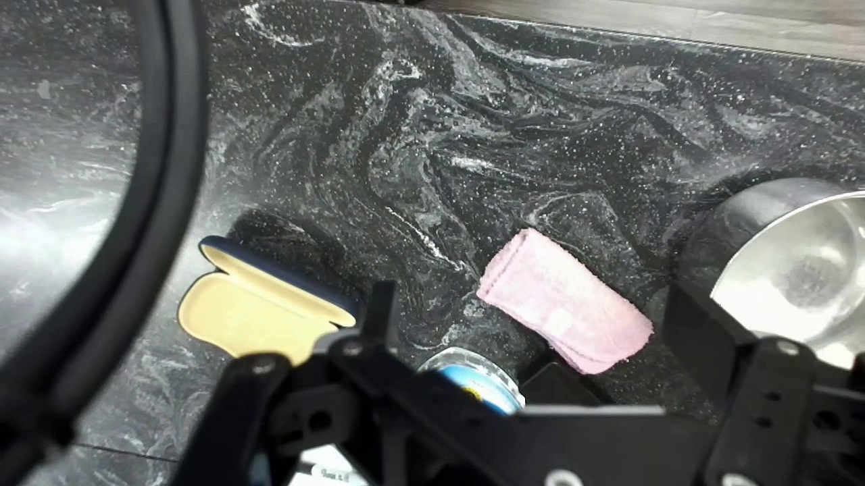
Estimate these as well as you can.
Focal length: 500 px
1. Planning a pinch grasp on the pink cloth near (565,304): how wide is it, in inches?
2.9 in
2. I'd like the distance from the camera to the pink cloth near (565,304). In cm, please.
43.7 cm
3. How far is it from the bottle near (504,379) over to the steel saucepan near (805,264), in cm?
27.8 cm
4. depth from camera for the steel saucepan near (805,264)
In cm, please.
42.3 cm
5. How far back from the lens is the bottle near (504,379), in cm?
47.5 cm
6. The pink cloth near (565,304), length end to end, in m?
0.152 m
